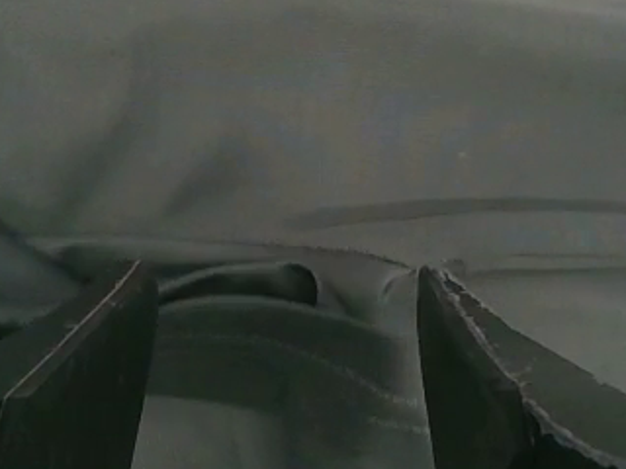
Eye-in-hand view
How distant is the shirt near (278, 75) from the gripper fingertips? 7.6cm.
